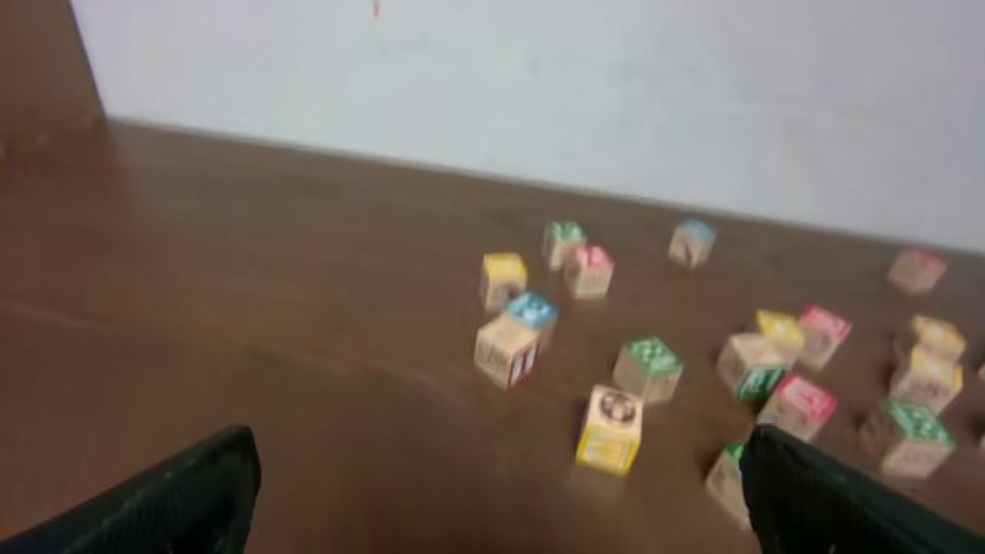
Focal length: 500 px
Query: Is the gripper's left side, from the camera's view, the side facing the ball cube at [648, 370]?
Result: no
Query: Would panning the wrist camera slightly left bring the ball cube at [648, 370] nearer the image centre?
Result: no
